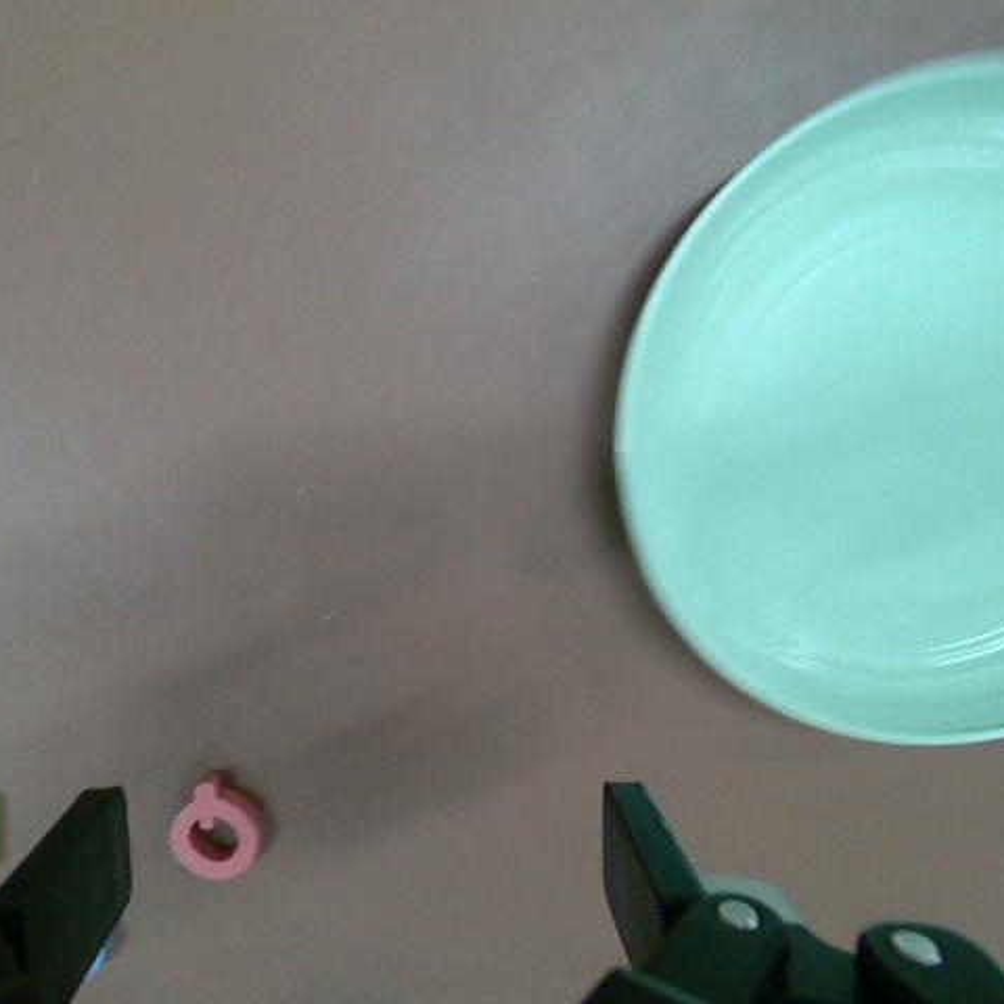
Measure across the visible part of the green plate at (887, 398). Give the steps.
Physical size ≈ 18.8 cm
Edges: (848, 97), (848, 735)
Size in pixels = 735 - 97 = 638 px
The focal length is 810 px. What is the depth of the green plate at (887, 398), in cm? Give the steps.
Distance = focal length × physical size / size in pixels = 810 × 18.8 / 638 = 23.9 cm
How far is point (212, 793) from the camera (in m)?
0.29
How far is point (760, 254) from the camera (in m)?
0.25
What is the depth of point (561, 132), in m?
0.25
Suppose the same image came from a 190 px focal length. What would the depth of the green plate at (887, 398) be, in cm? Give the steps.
Distance = focal length × physical size / size in pixels = 190 × 18.8 / 638 = 5.6 cm
